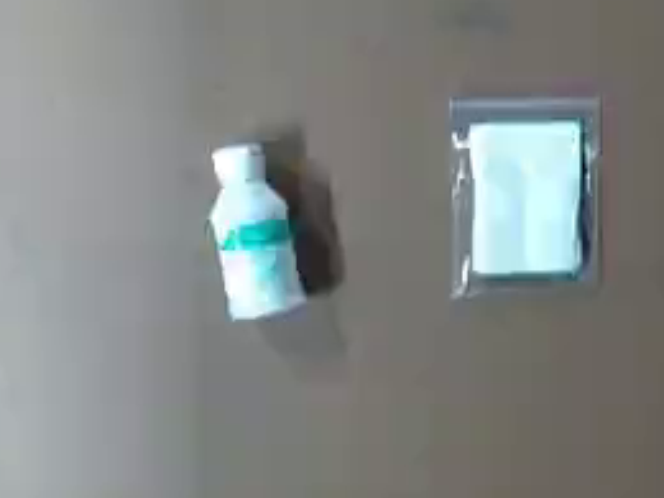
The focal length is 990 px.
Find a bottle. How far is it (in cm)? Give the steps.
Location: (251, 215)
Opposite edges: (234, 147), (270, 315)
Apparent span = √((270 − 234)² + (315 − 147)²) = 172 px
Actual span ≈ 10.0 cm
Distance = focal length × actual span / apparent span = 990 × 10.0 / 172 = 57.6 cm
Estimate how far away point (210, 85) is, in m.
0.602
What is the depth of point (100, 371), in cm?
62.9
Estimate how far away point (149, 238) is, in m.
0.617
